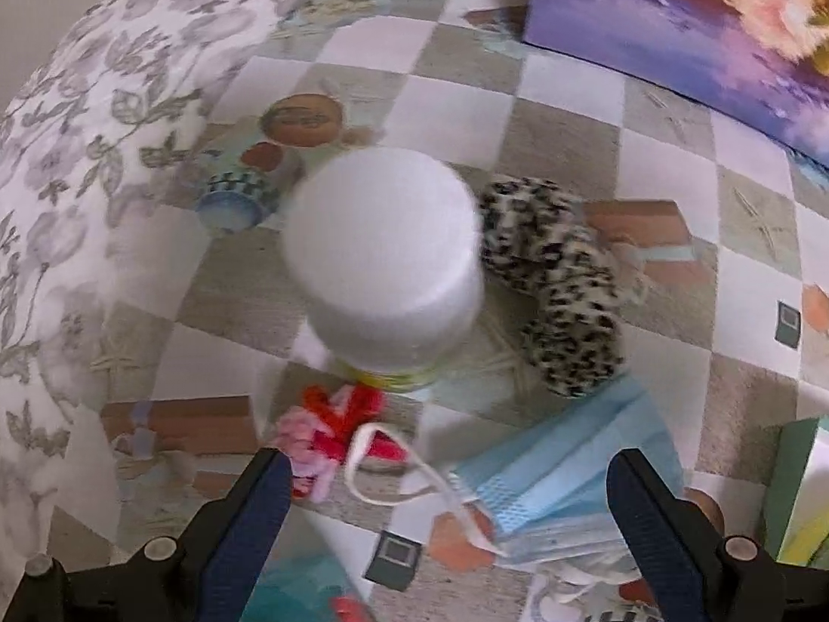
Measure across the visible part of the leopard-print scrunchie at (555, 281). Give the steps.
Actual size ≈ 9.0 cm
Opposite edges: (508, 180), (601, 383)
Size in pixels = √((601 − 508)² + (383 − 180)²) = 223 px
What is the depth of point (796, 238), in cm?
23.0
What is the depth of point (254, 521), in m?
0.09
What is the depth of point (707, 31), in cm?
21.2
